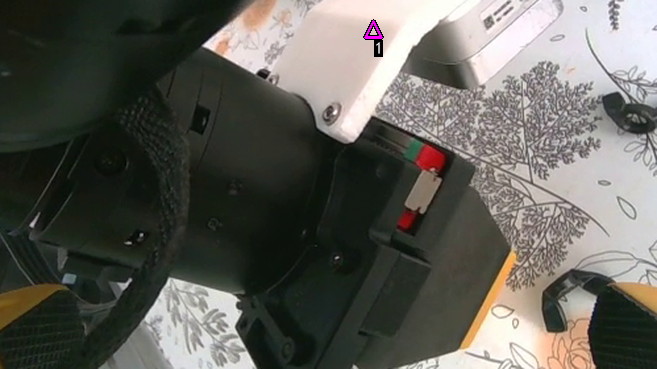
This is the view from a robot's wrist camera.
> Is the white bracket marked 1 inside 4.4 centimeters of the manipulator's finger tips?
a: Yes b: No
b
